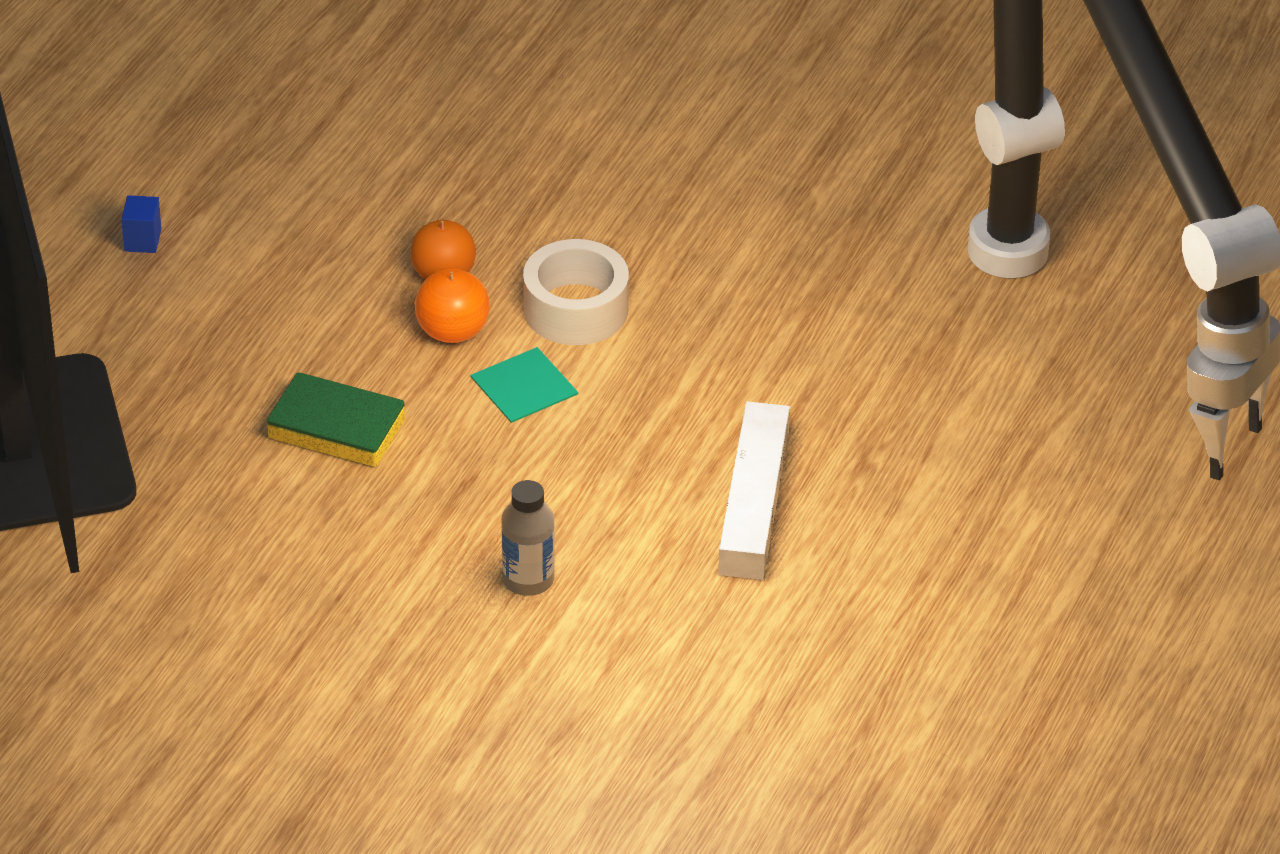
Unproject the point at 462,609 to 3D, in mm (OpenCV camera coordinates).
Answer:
(-165, 170, 4024)

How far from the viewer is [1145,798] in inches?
152.19

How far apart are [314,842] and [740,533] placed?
1.709ft

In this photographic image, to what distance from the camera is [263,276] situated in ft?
14.29

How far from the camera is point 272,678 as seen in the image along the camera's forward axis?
12.986 feet

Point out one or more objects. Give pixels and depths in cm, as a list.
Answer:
- sponge (336, 419): 417.0 cm
- bottle (527, 540): 398.7 cm

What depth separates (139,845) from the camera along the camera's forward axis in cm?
381.2

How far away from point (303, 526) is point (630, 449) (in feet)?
1.08

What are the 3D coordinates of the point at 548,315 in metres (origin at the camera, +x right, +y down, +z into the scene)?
(-0.090, -0.110, 4.270)

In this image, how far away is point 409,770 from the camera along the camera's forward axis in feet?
12.73

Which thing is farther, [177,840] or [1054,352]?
[1054,352]

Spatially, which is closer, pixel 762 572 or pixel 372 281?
pixel 762 572

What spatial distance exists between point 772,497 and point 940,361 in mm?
290

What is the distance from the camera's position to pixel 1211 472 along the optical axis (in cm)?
400.7

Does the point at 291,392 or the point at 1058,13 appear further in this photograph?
the point at 1058,13

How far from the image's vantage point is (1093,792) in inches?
152.37

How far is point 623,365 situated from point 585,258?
5.09 inches

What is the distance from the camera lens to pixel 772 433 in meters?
4.15
